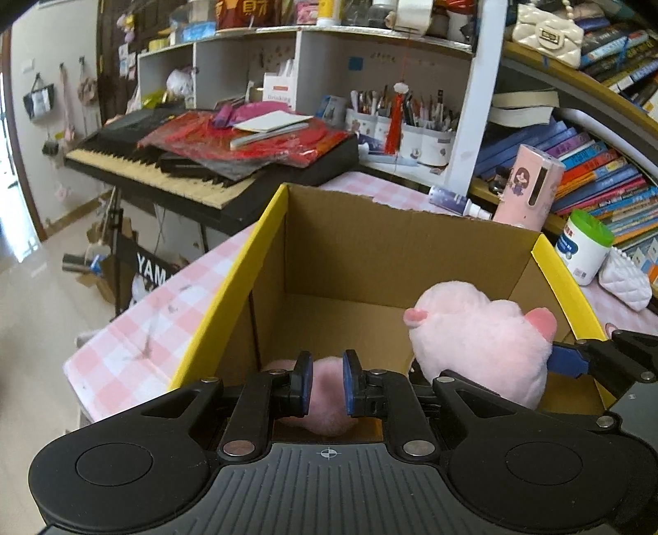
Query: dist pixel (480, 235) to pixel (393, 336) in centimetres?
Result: About 12.0 centimeters.
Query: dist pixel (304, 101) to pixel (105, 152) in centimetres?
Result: About 56.4 centimeters.
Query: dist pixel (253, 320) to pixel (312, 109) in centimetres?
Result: About 67.3 centimeters.
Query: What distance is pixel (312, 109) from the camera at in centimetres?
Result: It's about 68.6 centimeters away.
